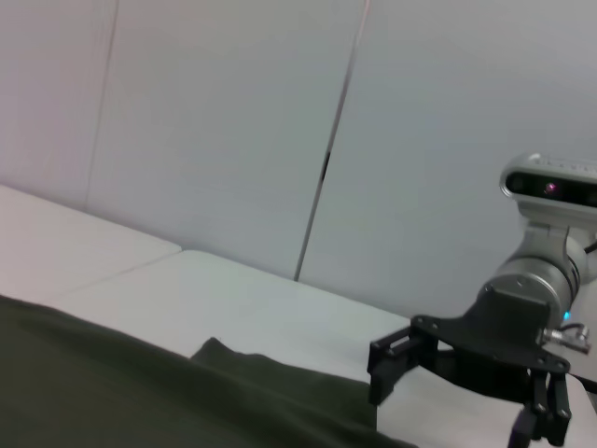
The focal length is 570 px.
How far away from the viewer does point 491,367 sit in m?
0.371

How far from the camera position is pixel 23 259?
2.247 ft

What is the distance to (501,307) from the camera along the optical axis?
1.297 feet

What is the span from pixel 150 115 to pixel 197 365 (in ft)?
1.646

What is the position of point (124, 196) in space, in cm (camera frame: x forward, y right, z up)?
(92.4, -27.1, 4.9)

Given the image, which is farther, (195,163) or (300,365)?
(195,163)

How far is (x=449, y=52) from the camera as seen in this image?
74.3 cm

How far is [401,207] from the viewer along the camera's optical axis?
0.793 m

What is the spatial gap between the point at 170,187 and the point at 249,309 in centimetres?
29.0

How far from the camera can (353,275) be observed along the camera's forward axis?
32.64 inches

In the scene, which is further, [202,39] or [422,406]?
[202,39]

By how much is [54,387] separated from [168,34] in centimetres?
58.5

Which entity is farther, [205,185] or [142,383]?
[205,185]

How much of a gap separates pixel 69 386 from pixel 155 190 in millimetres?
494

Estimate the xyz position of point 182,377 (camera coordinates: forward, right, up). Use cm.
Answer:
(48.6, -9.3, -12.8)

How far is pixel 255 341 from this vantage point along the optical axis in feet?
2.016

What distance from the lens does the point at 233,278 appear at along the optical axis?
796mm

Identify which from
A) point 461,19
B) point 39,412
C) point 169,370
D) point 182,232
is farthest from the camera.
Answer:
point 182,232

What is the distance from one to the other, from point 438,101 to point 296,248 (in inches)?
11.38

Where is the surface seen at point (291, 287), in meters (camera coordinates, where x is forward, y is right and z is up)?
(0.819, -0.001, -0.088)

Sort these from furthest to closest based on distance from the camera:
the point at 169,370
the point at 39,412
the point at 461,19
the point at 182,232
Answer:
the point at 182,232 > the point at 461,19 > the point at 169,370 > the point at 39,412

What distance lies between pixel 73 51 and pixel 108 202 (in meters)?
0.243

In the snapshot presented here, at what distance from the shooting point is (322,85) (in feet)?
2.617
